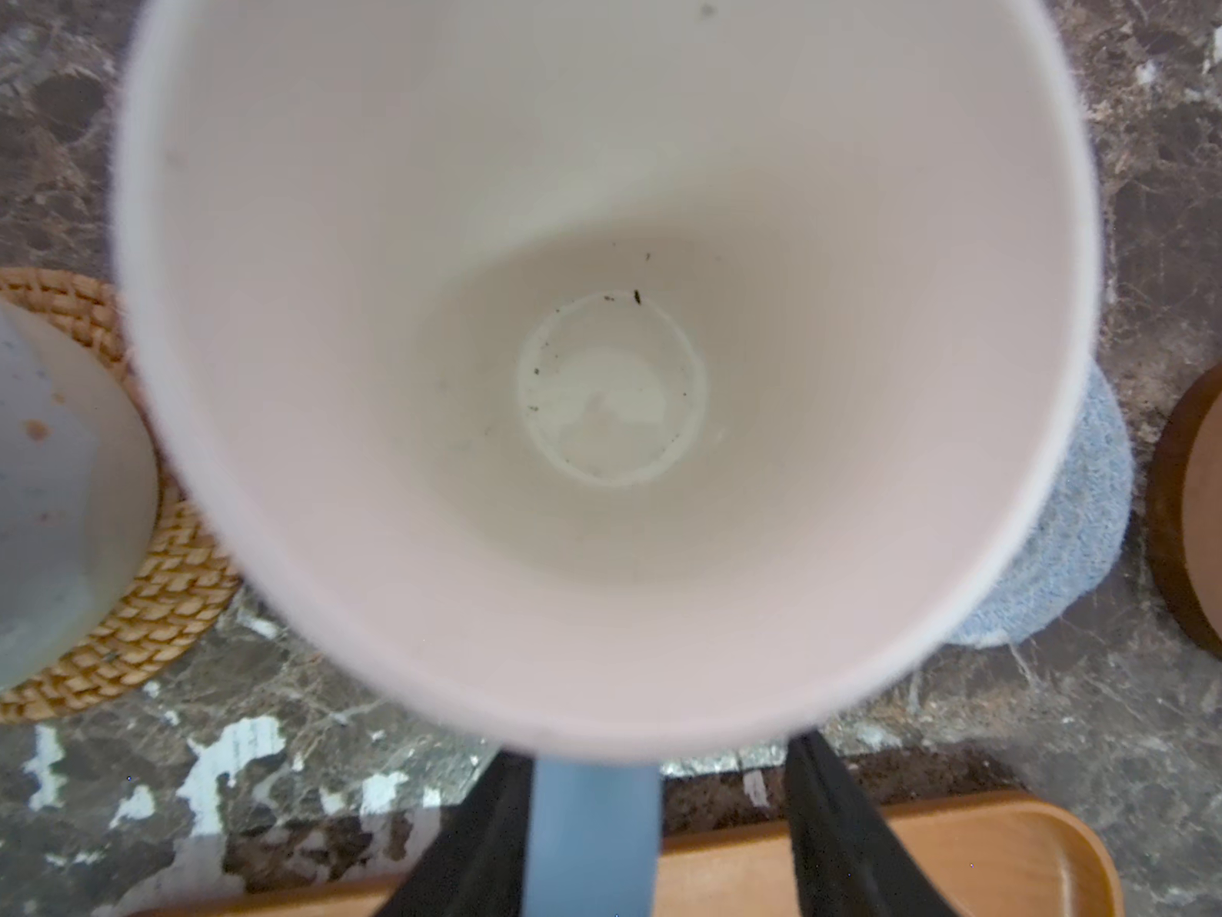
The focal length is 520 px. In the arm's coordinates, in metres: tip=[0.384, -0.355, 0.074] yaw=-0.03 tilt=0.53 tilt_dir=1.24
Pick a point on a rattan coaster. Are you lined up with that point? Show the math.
Rattan coaster: at (171, 604)
Going straight down, the gripper lands at: (630, 645)
Gap right in the picture: about -0.117 m
Gap up in the picture: about 0.018 m
Picture right, in the arm's axes = (cos(yaw), sin(yaw)) = (cos(-0.03), sin(-0.03)) = (1.000, -0.030)
Picture up, in the arm's axes = (-sin(yaw), cos(yaw)) = (0.030, 1.000)
Move = gap right * picture right + gap up * picture up = -0.117 * (1.000, -0.030) + 0.018 * (0.030, 1.000) = (-0.116, 0.022) m
New position = tip + move = (0.384, -0.355) + (-0.116, 0.022) = (0.268, -0.333) m
Distance to move = sqrt((-0.116)^2 + 0.022^2) = 0.118 m
Lined up (within 0.02 m)? 0.118 >= 0.02, so no
